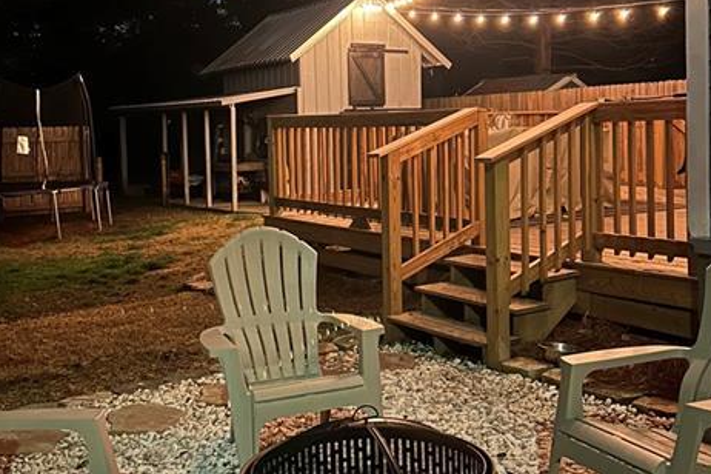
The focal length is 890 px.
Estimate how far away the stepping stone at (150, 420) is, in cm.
456.6
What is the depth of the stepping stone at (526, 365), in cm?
523.4
